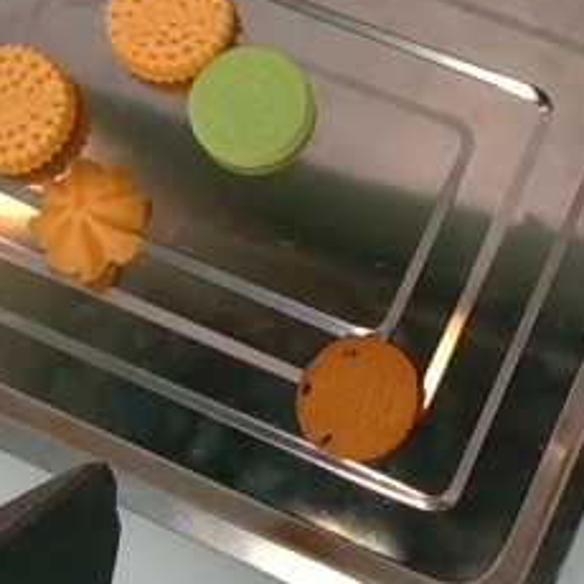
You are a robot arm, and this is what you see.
Query: The small steel tray located at (539, 77) is the target. Which way does the orange cookie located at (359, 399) have to move in the image to reach it, right or left?
Result: right
Query: Given a maximum jaw aperture of 2 cm, is the orange cookie narrow enough to be grasped between the jaws? Reply YES or NO.
Result: NO
Query: Where is the orange cookie vertically in the frame compared to the small steel tray located at (539, 77), up or down?
Result: down
